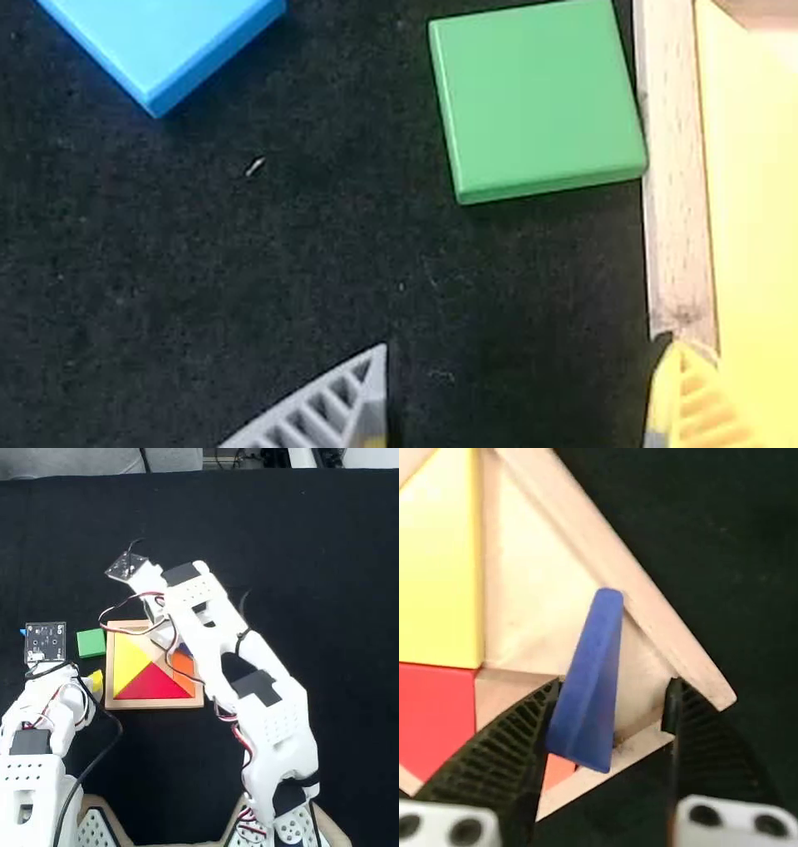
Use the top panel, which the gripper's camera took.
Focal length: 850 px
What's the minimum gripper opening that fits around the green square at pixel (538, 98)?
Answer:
3.5 cm
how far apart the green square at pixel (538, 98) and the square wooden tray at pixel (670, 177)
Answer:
2.8 cm
